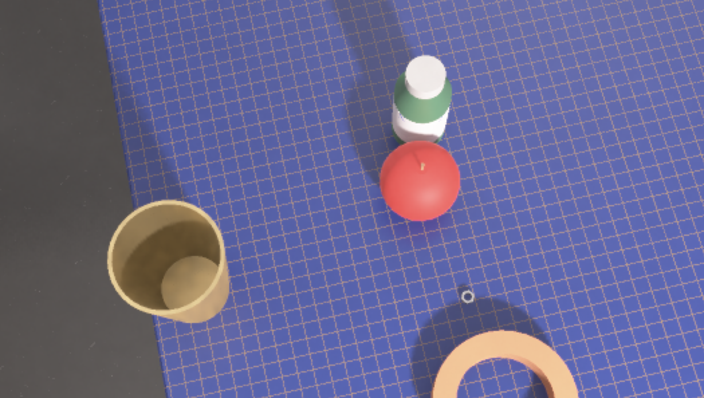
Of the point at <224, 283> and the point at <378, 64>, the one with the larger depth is the point at <378, 64>.
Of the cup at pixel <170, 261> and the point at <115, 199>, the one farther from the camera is the point at <115, 199>.
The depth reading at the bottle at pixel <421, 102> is 0.71m.
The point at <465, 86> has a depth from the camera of 0.81m.
